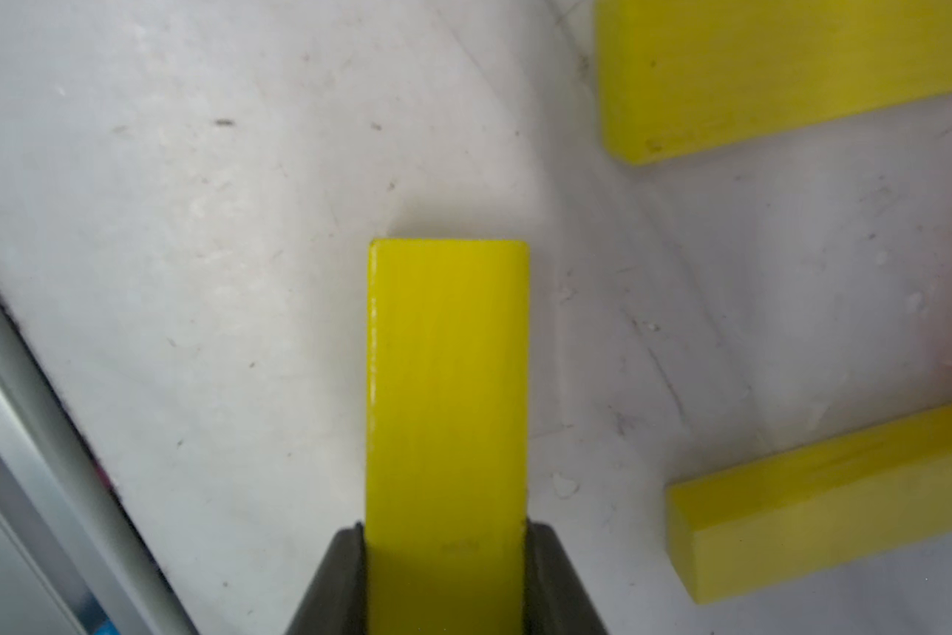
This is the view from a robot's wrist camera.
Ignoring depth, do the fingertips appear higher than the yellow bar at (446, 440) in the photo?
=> no
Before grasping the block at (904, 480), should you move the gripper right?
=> yes
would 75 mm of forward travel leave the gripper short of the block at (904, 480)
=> no
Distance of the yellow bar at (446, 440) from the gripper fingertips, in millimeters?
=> approx. 27 mm
